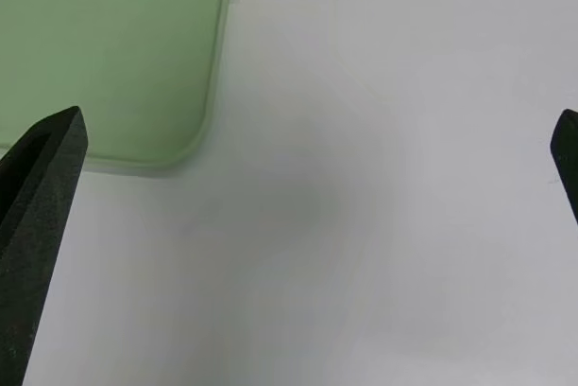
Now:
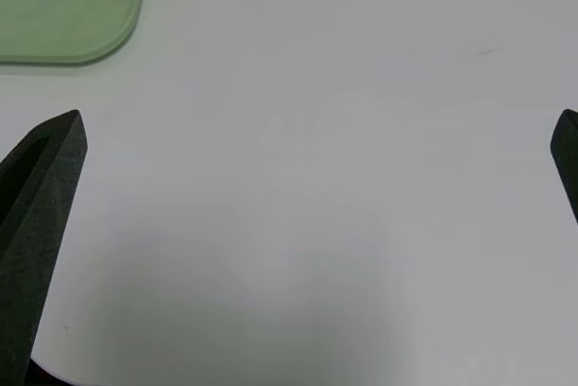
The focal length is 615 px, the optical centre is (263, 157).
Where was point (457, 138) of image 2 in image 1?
[533, 271]
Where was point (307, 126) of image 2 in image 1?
[383, 248]
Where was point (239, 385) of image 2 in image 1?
out of view
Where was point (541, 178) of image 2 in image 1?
out of view
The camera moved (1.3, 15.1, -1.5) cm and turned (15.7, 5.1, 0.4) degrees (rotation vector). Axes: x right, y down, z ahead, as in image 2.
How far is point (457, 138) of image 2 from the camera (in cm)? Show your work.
Match in image 1: (533, 271)
Lens distortion: small
Without the rotation = (533, 271) rotated by (-15.7, -5.1, -0.4) degrees = (493, 450)
Parallax in y = 450 - 138 = 312 px
Pixels from centre = 450 - 157 = 293 px
Depth = (focal length × move down - pixels from centre × move ahead) / parallax = (615 × 15.1 - 293 × (-1.5)) / 312 = (9286.5 - (-439.5)) / 312 = 9726 / 312 = 31.2 cm
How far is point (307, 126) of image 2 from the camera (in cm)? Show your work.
Match in image 1: (383, 248)
Lens distortion: small
Without the rotation = (383, 248) rotated by (-15.7, -5.1, -0.4) degrees = (335, 429)
Parallax in y = 429 - 126 = 303 px
Pixels from centre = 429 - 157 = 272 px
Depth = (focal length × move down - pixels from centre × move ahead) / parallax = (615 × 15.1 - 272 × (-1.5)) / 303 = (9286.5 - (-408)) / 303 = 9694.5 / 303 = 32.0 cm
